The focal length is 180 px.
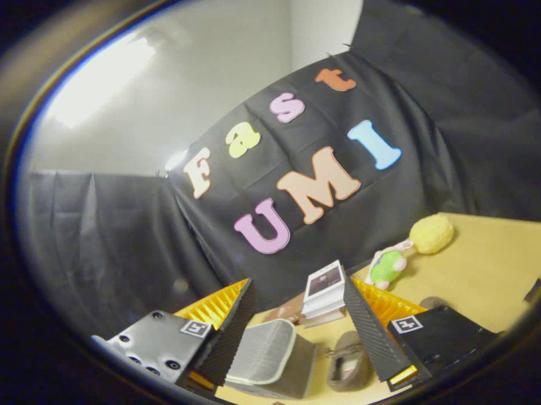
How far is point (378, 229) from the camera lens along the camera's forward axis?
2.725 feet

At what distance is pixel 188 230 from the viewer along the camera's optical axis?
1.197 metres

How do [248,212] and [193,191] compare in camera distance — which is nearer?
[248,212]

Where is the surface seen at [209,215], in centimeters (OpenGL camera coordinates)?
(-42.1, -9.4, -121.6)

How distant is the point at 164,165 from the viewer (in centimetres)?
143.2

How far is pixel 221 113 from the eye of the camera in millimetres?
1240

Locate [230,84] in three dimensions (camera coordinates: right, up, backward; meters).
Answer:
(-0.357, 1.042, -1.129)

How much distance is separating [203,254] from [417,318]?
1.264m

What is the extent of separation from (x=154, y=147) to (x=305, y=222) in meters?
1.427

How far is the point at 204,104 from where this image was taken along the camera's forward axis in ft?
3.936

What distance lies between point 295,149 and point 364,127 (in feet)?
1.401

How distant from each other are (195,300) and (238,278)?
348 mm

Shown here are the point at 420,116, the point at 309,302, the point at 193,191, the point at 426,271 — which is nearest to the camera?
the point at 426,271

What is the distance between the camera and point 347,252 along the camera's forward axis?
903 millimetres

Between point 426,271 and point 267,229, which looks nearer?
point 426,271

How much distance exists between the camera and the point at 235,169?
1.144m

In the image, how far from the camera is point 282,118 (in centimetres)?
103.7

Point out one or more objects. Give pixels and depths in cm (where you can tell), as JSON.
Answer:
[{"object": "brown shoe", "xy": [350, 363]}, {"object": "tan table", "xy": [487, 270]}, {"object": "grey storage box", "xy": [269, 360]}, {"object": "yellow fluffy ball", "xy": [431, 234], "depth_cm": 41.8}]
